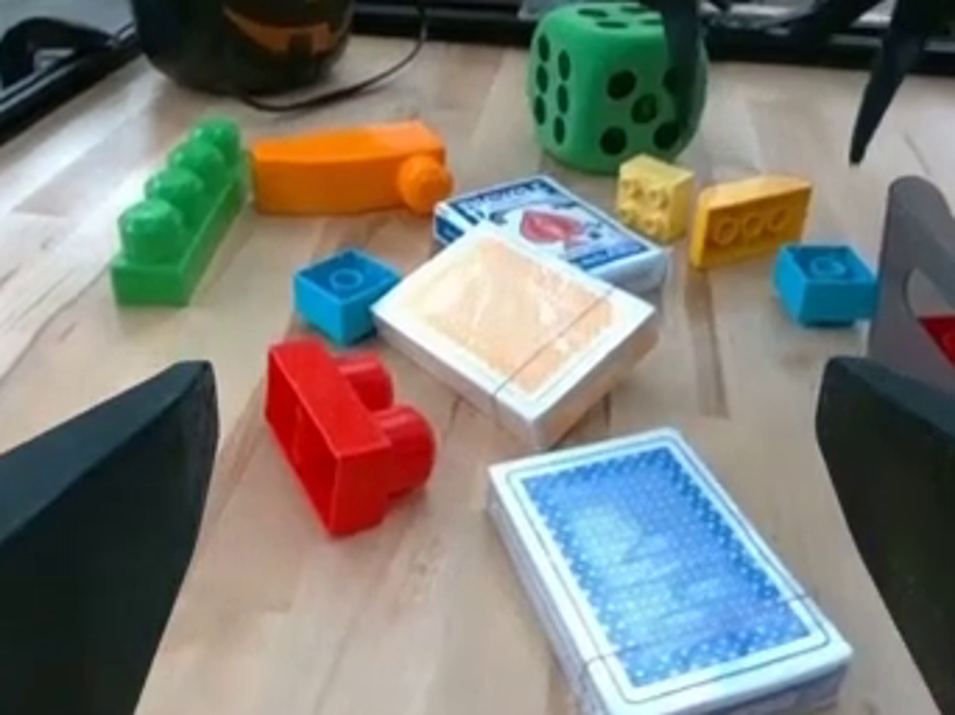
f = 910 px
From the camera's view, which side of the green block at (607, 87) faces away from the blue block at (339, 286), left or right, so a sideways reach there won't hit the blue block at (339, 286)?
right
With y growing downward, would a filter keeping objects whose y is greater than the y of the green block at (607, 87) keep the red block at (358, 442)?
yes
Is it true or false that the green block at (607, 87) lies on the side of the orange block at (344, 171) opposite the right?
false
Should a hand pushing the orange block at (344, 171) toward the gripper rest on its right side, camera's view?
no
